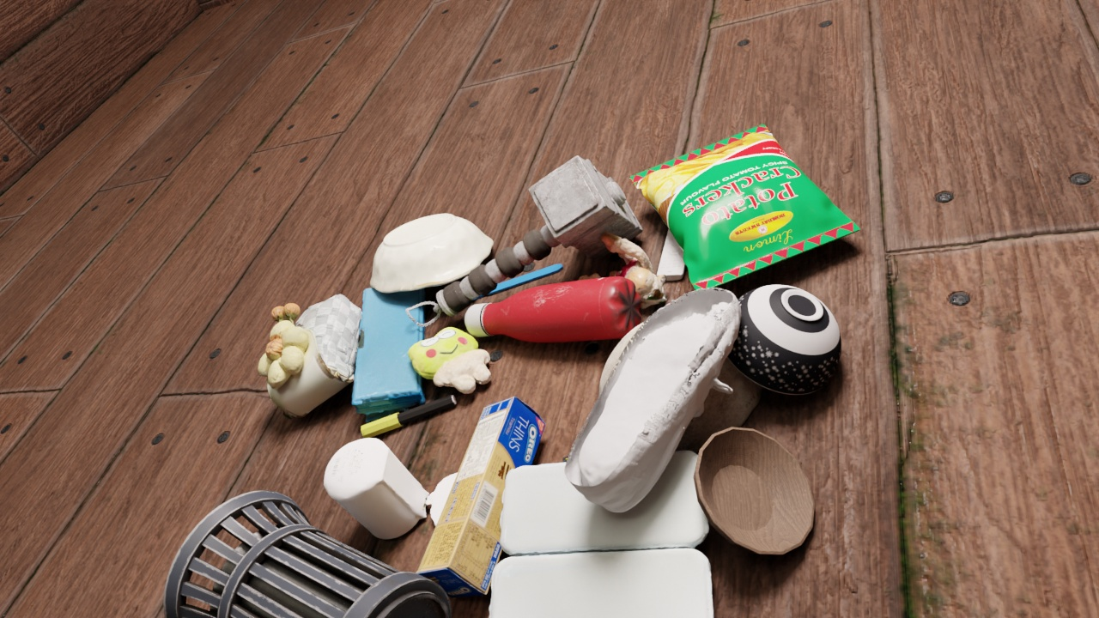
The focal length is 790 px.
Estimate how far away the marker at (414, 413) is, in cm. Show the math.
Edges: (360, 433), (456, 399)
Physical span across the line of sight ≈ 12.7 cm
Span in the image = √((456 - 360)² + (433 - 399)²) = 102 px
Distance = focal length × physical span / span in the image = 790 × 12.7 / 102 = 98.4 cm
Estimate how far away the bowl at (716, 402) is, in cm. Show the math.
Edges: (620, 339), (739, 426)
Physical span across the line of sight ≈ 15.6 cm
Span in the image = √((739 - 620)² + (426 - 339)²) = 147 px
Distance = focal length × physical span / span in the image = 790 × 15.6 / 147 = 83.8 cm
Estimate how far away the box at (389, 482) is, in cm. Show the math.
Edges: (326, 464), (441, 514)
Physical span across the line of sight ≈ 13.4 cm
Span in the image = √((441 - 326)² + (514 - 464)²) = 125 px
Distance = focal length × physical span / span in the image = 790 × 13.4 / 125 = 84.7 cm
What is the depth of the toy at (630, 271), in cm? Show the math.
Edges: (611, 234), (658, 304)
Physical span across the line of sight ≈ 10.6 cm
Span in the image = √((658 - 611)² + (304 - 234)²) = 84 px
Distance = focal length × physical span / span in the image = 790 × 10.6 / 84 = 99.7 cm
